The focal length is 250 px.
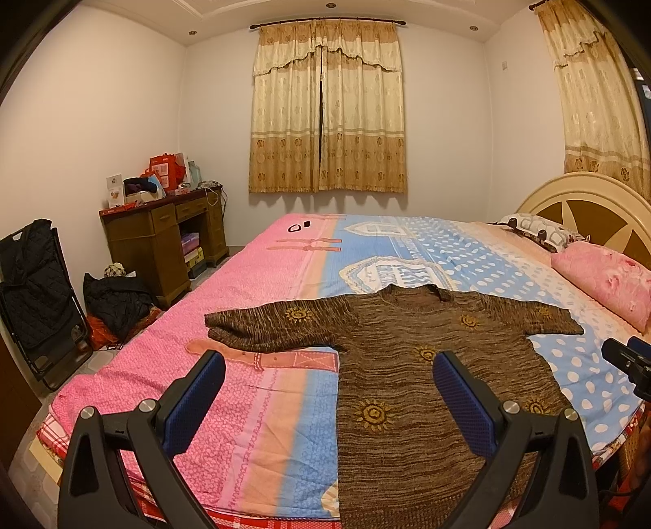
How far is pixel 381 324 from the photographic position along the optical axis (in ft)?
1.573

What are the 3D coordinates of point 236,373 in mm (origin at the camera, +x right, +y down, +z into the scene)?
(-142, 144, 351)

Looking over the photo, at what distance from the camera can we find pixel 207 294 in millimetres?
584

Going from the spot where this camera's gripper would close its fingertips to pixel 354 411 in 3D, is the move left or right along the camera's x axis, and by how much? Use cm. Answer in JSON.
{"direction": "right", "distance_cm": 3.5}

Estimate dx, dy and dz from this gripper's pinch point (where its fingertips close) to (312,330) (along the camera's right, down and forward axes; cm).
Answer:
(-2.9, 5.7, 32.6)

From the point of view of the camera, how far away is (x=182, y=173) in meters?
1.949

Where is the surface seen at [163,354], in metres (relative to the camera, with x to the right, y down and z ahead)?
(-0.295, 0.133, 0.365)

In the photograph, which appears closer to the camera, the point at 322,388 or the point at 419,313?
the point at 322,388

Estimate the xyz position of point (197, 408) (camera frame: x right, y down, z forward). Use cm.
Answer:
(-5.1, 5.0, 7.9)

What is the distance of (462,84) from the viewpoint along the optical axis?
1.678 m

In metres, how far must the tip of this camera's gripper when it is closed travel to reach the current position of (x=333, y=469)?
0.206

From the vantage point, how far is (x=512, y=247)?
100.4 centimetres

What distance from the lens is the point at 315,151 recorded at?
207.3 centimetres

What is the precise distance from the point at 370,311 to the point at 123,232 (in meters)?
1.802

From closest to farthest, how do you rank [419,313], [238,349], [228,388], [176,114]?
[228,388]
[238,349]
[419,313]
[176,114]

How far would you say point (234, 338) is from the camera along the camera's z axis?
424 millimetres

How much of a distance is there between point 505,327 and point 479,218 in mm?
2303

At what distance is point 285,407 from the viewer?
30.5 centimetres

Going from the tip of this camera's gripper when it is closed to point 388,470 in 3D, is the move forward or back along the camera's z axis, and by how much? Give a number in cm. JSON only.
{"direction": "forward", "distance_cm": 9.0}

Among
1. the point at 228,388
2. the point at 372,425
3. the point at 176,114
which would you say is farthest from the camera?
the point at 176,114

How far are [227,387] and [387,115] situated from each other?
2410mm

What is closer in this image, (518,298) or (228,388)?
(228,388)

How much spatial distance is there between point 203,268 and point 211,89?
1.912 metres

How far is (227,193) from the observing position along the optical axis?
7.633 ft

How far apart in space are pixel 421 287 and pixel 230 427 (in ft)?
1.736

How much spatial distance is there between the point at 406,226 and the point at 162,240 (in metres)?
1.571

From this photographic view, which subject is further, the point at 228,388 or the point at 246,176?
the point at 246,176
